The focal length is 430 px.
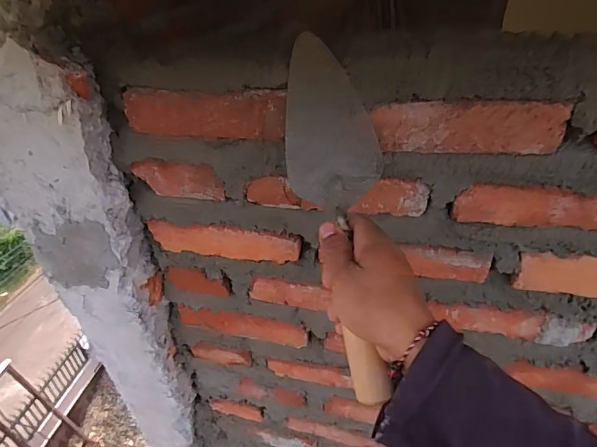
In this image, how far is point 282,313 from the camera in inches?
23.01

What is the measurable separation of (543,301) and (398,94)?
297mm

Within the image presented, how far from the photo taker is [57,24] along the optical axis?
433 mm

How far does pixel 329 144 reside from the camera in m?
0.394

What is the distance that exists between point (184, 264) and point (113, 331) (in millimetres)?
196

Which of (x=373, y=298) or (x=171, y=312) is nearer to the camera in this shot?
(x=373, y=298)

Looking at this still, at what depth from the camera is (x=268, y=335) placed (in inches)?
24.08

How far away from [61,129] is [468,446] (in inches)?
17.46

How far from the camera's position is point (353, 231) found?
35.3cm

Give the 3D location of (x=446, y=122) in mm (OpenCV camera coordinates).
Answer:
(131, -90, 382)

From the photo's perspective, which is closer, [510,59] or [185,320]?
[510,59]

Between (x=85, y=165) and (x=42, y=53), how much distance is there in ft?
0.368

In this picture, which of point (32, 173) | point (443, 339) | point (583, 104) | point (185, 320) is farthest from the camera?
point (185, 320)

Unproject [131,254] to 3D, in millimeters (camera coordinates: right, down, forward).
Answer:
(-218, 40, 546)

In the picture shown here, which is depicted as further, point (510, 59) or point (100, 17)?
point (100, 17)

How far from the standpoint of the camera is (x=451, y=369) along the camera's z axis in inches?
10.58

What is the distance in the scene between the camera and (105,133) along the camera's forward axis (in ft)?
1.530

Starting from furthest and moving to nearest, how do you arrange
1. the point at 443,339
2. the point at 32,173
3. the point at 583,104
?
the point at 32,173, the point at 583,104, the point at 443,339

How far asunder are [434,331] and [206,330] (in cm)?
43.7

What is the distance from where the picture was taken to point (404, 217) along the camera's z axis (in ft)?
1.538

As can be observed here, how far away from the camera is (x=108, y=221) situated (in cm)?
49.2

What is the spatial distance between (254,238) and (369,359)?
223 mm

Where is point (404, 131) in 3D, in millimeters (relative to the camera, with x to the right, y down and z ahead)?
(97, -84, 394)
